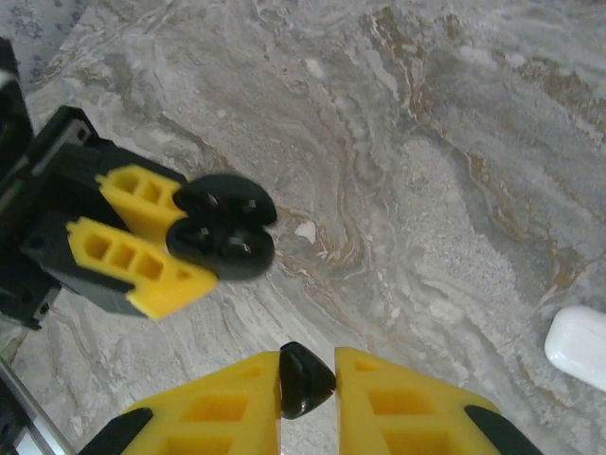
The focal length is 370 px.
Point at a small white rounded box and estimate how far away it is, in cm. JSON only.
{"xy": [579, 346], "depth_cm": 22.8}
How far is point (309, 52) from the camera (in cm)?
39.8
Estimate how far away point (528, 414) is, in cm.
24.3
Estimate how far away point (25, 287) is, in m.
0.16
